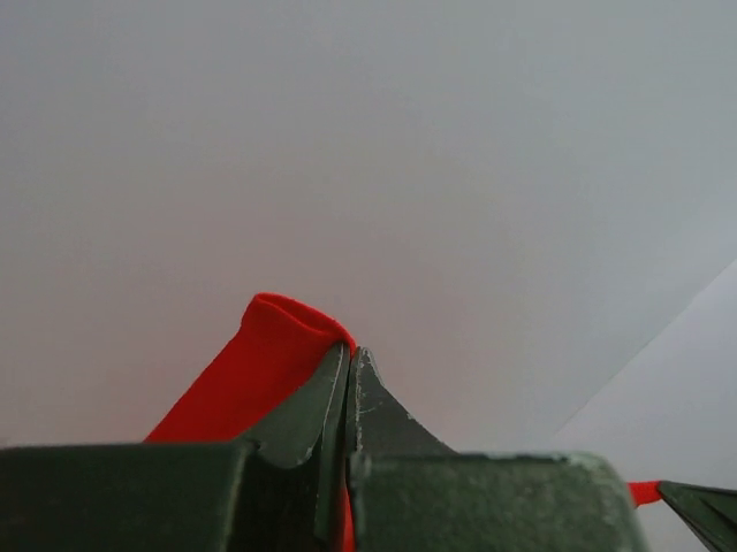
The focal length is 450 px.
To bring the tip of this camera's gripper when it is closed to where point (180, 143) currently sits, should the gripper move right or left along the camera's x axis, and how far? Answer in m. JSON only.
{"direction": "left", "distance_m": 0.118}

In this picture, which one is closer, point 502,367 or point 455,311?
point 455,311

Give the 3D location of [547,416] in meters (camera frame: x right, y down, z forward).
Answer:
(0.313, 0.250, 0.814)

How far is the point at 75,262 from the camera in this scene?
0.996 ft

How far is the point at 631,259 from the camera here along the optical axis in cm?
61.4

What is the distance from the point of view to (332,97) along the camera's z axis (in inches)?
12.19

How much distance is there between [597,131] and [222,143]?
1.158 feet

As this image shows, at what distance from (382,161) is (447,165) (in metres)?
0.062

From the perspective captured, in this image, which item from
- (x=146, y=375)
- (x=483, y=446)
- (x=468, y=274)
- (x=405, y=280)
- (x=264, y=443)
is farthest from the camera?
(x=483, y=446)

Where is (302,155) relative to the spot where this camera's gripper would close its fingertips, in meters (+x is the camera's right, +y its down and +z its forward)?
(-0.045, -0.115, 0.178)

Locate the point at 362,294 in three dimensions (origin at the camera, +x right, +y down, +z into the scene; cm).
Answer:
(-1.3, 1.4, 42.7)

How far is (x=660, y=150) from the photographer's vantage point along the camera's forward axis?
19.64 inches

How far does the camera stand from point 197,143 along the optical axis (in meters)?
0.293

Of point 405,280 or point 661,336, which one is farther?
point 661,336

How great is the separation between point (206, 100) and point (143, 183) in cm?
6.9

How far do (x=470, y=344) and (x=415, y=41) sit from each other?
0.362m

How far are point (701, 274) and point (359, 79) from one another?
733mm

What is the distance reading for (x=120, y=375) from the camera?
361 mm

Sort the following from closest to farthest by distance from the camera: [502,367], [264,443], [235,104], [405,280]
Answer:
[264,443] → [235,104] → [405,280] → [502,367]

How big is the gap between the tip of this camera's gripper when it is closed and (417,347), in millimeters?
375

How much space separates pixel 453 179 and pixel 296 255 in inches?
5.98

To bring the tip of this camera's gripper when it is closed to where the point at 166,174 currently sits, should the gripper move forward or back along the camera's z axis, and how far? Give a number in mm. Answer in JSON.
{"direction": "forward", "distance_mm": 148}

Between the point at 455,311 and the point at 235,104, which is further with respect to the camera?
the point at 455,311

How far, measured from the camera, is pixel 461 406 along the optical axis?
64.3 cm

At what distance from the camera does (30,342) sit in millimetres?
318

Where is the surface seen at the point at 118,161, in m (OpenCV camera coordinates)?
(-0.162, -0.074, 0.280)

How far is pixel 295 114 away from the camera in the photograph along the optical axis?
0.307 metres
